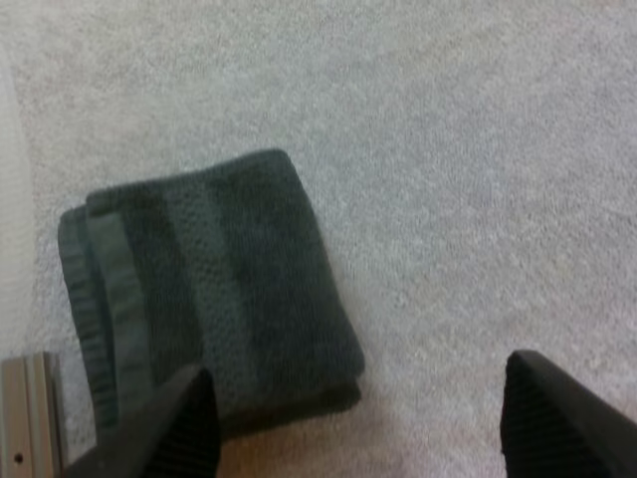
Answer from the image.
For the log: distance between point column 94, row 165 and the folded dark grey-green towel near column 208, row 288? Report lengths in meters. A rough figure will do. 0.14
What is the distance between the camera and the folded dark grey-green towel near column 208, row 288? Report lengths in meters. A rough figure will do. 0.33
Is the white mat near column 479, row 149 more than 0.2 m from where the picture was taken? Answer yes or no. yes
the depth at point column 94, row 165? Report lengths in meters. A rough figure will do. 0.40
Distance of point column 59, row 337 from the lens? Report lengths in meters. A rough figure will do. 0.37
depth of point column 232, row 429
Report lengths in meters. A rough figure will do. 0.32
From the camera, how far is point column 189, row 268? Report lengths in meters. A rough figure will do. 0.33
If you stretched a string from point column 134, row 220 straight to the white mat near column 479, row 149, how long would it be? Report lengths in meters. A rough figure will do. 0.21
